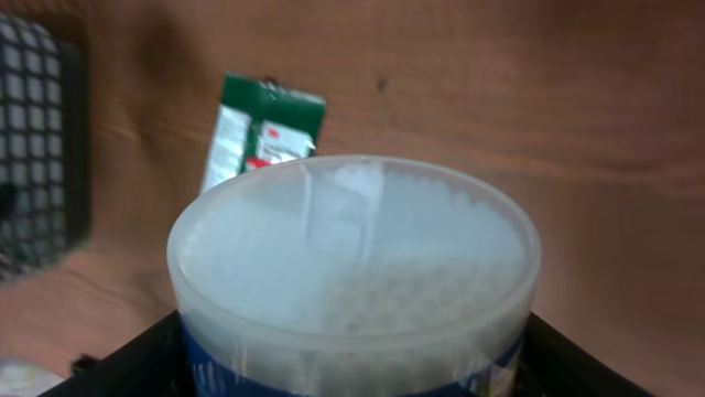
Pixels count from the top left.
- How far to the left or right of where the gripper is pointing is the green packet?
- 3.8in left
- Along the approach axis only, how far from the fingertips to the green packet?
- about 13.8in
